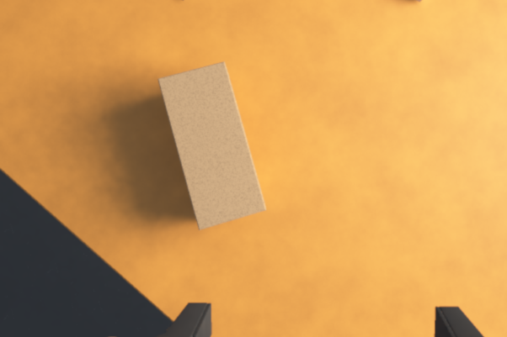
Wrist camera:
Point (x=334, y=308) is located 38.4 cm from the end effector's fingertips.
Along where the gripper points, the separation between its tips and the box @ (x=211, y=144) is 28.6 cm.
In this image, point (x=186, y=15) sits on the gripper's left.
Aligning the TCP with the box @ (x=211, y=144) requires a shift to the left.
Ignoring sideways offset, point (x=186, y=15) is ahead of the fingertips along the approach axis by 38.2 cm.
